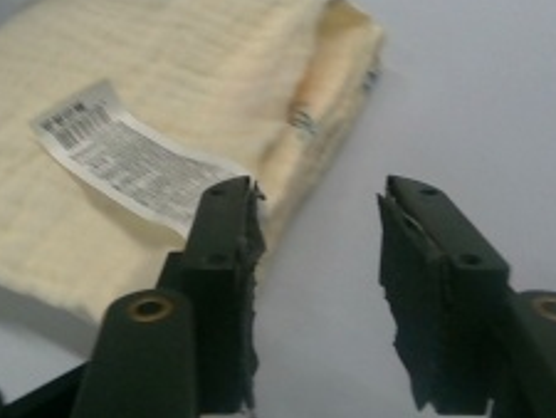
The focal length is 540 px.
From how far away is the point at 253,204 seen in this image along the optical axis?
0.106 m

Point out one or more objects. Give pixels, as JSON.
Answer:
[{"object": "cloth", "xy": [109, 129]}]

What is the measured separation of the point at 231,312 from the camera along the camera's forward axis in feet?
0.248

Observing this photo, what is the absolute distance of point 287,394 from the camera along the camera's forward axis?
0.513 ft

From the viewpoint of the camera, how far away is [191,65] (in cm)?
20.2

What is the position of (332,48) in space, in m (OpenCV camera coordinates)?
(0.021, -0.062, 0.205)

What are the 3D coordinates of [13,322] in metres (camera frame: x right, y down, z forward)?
(-0.085, 0.037, 0.173)

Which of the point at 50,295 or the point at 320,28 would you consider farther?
the point at 320,28

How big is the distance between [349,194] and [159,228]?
0.224 feet

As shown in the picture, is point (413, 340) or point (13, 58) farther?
point (13, 58)

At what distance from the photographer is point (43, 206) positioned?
172 mm

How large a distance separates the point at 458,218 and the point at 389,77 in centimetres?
14.2

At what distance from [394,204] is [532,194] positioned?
109mm

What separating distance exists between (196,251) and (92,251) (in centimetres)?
9.5

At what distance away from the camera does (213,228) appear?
87 mm

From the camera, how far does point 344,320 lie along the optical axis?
0.166 m

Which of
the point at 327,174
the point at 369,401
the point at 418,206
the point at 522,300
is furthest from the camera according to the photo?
the point at 327,174

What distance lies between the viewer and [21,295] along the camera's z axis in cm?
17.8
